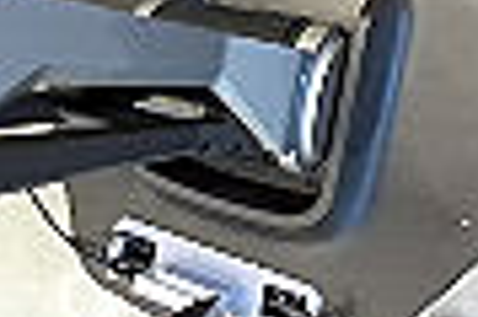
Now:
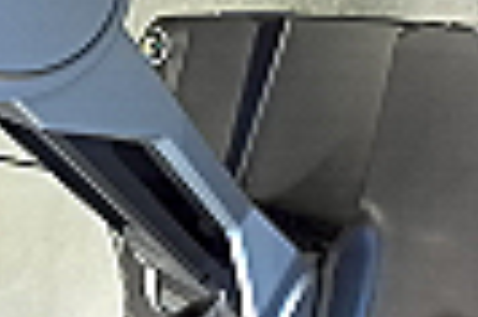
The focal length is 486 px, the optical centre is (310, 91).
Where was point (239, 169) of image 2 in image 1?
out of view
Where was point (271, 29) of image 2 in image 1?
out of view
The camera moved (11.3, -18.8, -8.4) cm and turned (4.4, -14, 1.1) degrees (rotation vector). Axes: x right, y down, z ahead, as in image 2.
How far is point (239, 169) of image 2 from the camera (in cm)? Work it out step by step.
Same point in image 1: out of view, so can't triangulate
Depth ≈ 62.1 cm
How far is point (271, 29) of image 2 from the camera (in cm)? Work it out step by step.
Same point in image 1: out of view, so can't triangulate
Depth ≈ 62.9 cm
